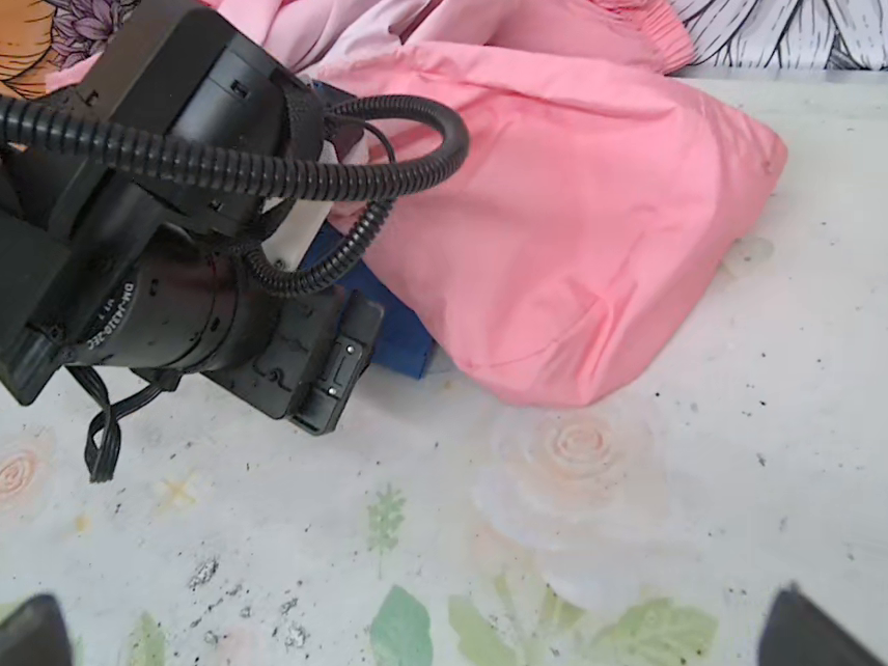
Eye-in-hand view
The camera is 13.6 inches above the work surface.
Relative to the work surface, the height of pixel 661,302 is 1.3 inches.
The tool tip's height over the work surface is 9.8 inches.
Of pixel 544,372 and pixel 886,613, pixel 886,613 is lower.
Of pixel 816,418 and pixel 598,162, pixel 598,162 is higher.
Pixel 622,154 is 3.9 inches above the work surface.
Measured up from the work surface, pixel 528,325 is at 1.6 inches.
